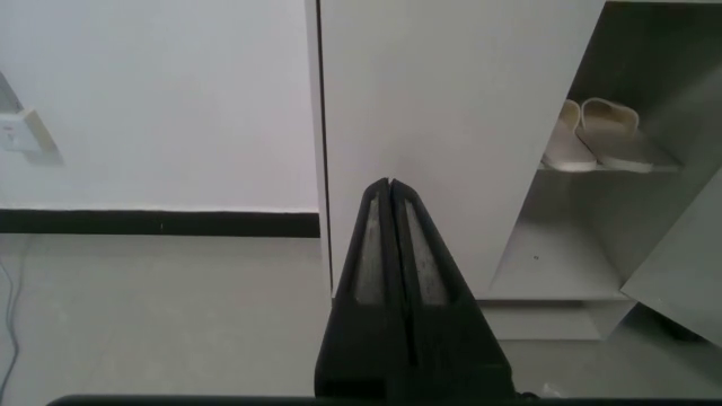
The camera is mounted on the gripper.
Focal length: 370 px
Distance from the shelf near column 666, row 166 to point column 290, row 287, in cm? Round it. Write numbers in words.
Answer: seventy-one centimetres
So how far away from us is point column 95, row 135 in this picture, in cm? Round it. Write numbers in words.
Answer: seventy-five centimetres
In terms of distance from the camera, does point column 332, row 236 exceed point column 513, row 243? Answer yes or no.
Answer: no
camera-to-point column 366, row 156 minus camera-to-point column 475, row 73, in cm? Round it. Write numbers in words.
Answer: six centimetres
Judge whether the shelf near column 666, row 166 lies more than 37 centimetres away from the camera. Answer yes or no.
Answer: yes
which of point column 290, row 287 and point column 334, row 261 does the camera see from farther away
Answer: point column 290, row 287
